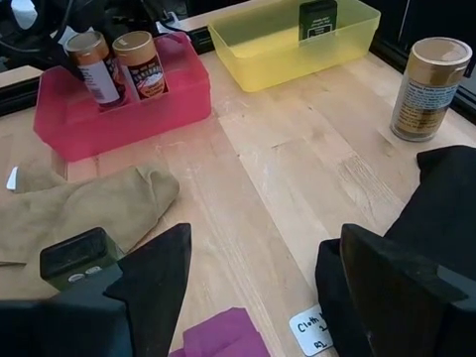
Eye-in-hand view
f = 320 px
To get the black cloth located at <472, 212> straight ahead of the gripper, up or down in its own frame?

down

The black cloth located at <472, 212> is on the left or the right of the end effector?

right

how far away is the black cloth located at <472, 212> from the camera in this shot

approx. 294 mm

